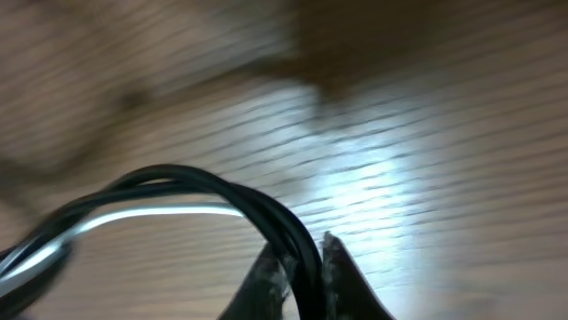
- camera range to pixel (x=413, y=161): 4.8 inches
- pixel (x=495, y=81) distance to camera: 4.1 inches
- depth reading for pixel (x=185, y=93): 4.9 inches
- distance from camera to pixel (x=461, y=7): 3.7 inches
